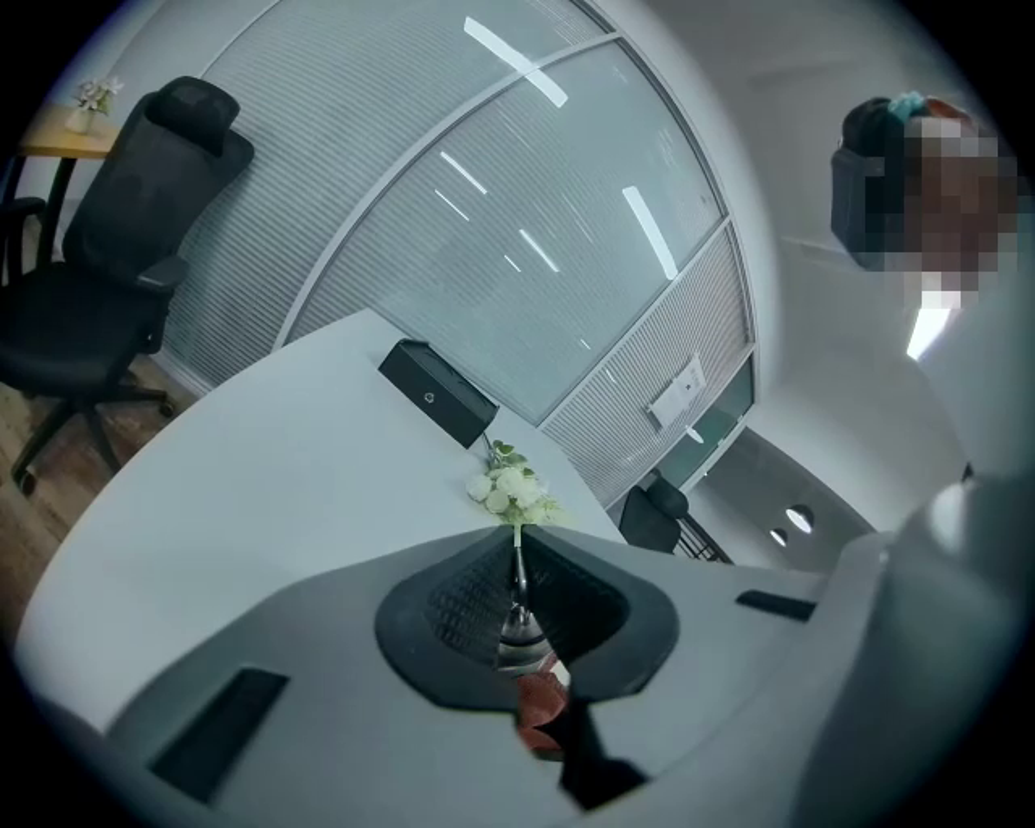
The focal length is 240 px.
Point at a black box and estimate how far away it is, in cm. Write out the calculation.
Position in the image: (411, 366)
Endpoints: (393, 348), (484, 430)
Apparent size = √((484 - 393)² + (430 - 348)²) = 122 px
Actual size ≈ 23.8 cm
Distance from the camera = focal length · actual size / apparent size = 240 · 23.8 / 122 = 46.8 cm
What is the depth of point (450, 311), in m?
0.814
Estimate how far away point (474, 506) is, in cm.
34.4
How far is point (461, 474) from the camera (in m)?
0.388
